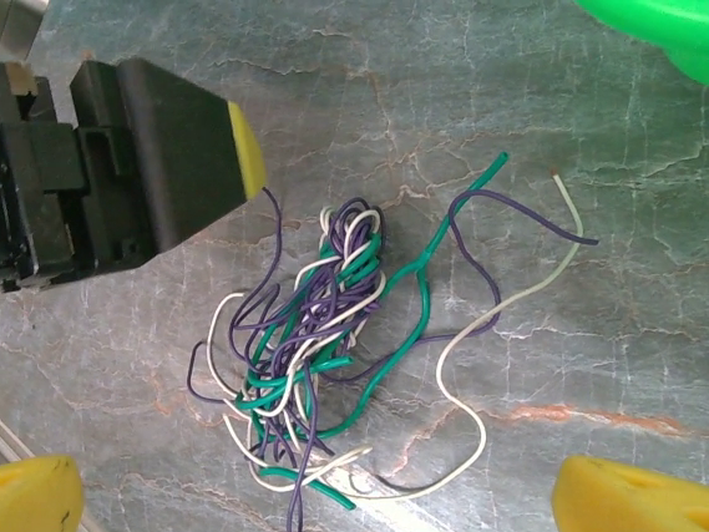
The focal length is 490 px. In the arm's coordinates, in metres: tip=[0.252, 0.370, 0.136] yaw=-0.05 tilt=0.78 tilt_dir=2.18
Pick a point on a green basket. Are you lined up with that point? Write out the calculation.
Green basket: at (674, 25)
Going straight down, the gripper lands at: (469, 417)
Gap right in the picture: about 0.066 m
Gap up in the picture: about 0.084 m
Picture right, in the arm's axes = (cos(yaw), sin(yaw)) = (cos(-0.05), sin(-0.05)) = (0.999, -0.050)
Picture up, in the arm's axes = (-sin(yaw), cos(yaw)) = (0.050, 0.999)
Move = gap right * picture right + gap up * picture up = 0.066 * (0.999, -0.050) + 0.084 * (0.050, 0.999) = (0.070, 0.081) m
Goal = tip + move = (0.252, 0.370) + (0.070, 0.081) = (0.322, 0.451) m
Distance to move = sqrt(0.070^2 + 0.081^2) = 0.107 m
Lined up (within 0.02 m)? 0.107 >= 0.02, so no
